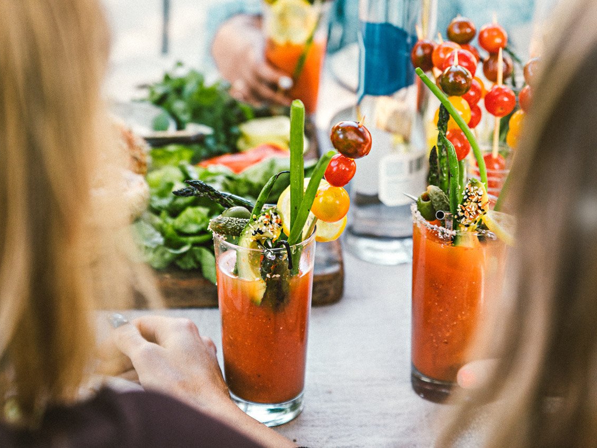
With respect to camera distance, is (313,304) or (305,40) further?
(305,40)

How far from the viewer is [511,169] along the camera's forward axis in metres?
0.50

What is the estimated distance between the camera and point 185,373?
27.3 inches

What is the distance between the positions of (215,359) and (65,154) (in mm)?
362

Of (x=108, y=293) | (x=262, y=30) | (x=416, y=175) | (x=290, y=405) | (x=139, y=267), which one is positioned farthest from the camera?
(x=262, y=30)

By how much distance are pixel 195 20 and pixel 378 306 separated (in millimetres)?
3337

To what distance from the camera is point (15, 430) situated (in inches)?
17.9

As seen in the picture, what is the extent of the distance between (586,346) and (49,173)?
0.38 m

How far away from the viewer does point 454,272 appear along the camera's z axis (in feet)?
2.31

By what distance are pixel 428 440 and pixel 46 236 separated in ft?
1.54

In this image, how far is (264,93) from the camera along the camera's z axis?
1.75 m

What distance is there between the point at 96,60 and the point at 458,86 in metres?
0.39

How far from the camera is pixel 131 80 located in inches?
69.9

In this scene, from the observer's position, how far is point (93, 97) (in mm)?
465

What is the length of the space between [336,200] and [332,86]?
47.9 inches

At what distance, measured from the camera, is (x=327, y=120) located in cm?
162

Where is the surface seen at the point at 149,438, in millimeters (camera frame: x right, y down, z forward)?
(-108, 155, 457)

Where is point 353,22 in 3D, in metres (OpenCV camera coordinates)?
(0.17, -0.64, 2.02)

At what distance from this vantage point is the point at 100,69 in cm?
47

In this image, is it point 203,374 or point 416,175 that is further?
point 416,175

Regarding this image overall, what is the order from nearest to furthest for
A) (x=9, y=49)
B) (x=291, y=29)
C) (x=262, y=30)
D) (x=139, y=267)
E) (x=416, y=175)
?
1. (x=9, y=49)
2. (x=139, y=267)
3. (x=416, y=175)
4. (x=291, y=29)
5. (x=262, y=30)

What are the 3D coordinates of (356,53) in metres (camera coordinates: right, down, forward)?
(0.17, -0.49, 1.81)

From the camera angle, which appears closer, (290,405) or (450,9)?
(290,405)
